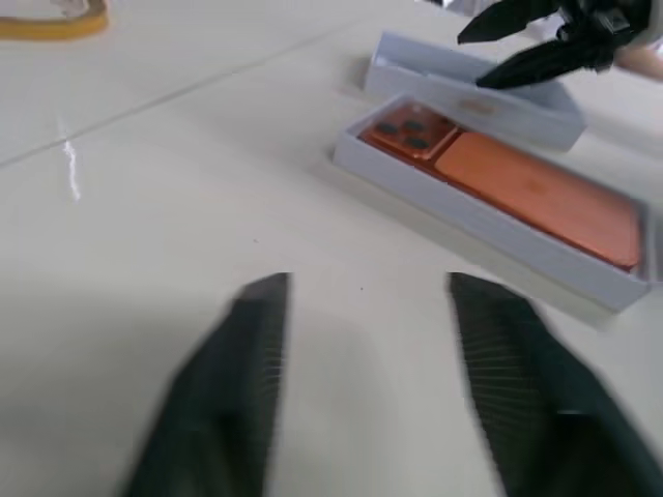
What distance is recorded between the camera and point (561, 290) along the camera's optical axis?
0.649 feet

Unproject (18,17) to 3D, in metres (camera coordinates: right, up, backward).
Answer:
(-0.230, 0.169, -0.292)

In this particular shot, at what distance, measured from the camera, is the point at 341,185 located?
0.223 meters

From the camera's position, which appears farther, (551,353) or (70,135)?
(70,135)

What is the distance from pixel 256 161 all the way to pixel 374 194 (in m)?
0.067

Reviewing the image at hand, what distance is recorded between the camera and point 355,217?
0.206 meters

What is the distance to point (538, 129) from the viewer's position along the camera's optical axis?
311 millimetres

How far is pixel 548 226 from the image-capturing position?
204 mm

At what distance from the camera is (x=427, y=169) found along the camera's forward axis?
217 millimetres

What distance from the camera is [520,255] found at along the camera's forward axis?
208 mm

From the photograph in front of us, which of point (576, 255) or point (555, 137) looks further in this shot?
point (555, 137)

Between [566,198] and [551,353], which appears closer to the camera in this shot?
[551,353]

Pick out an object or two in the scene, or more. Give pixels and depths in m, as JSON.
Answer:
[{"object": "shallow white box", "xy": [466, 212], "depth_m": 0.214}]

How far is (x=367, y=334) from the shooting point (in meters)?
0.143

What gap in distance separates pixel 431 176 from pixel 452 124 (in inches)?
2.77

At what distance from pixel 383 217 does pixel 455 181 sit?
45 millimetres

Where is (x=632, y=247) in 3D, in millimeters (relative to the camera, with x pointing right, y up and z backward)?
(153, 0, -205)

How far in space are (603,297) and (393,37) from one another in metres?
0.261
